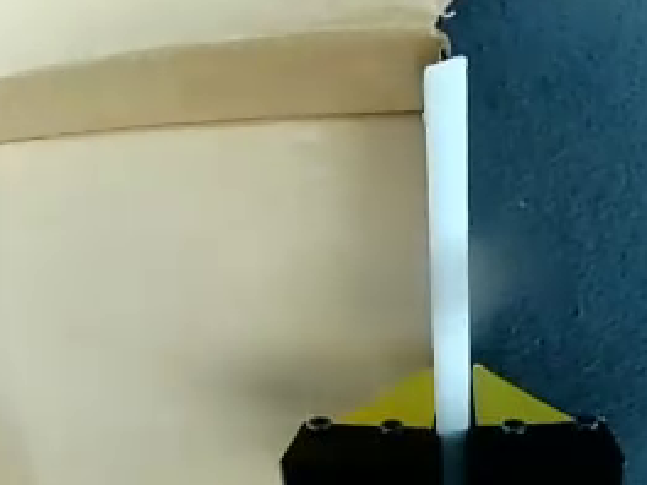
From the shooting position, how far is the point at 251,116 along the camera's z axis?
0.112m

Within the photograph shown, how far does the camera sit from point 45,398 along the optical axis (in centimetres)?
13.3

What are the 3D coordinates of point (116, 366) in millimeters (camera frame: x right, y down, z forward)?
(-56, 32, 126)

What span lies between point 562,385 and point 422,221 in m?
0.050

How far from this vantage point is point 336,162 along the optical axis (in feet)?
0.359

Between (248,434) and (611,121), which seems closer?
(611,121)

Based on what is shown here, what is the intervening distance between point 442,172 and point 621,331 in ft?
0.213

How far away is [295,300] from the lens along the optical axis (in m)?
0.113

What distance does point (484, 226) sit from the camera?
10.6 cm

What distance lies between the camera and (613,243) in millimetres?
100

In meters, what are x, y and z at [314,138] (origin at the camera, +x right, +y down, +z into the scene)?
(-0.002, -0.022, 0.110)

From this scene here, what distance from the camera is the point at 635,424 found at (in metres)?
0.102

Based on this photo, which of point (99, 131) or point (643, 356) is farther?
point (99, 131)

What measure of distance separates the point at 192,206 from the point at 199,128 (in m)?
0.018

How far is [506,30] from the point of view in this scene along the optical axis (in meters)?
0.102

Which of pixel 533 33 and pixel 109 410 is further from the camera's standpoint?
pixel 109 410
